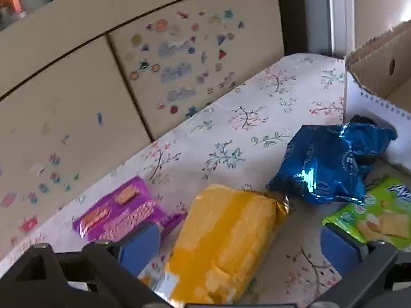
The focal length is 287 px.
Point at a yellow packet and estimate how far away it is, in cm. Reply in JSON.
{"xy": [225, 239], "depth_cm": 17.7}
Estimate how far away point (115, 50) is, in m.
0.262
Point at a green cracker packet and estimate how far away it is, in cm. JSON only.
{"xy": [386, 219], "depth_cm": 18.8}
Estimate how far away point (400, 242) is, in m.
0.172
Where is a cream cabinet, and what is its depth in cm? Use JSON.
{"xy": [175, 70], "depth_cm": 32.2}
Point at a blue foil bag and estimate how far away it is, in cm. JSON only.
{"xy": [325, 166], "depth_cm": 19.9}
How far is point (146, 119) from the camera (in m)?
0.324
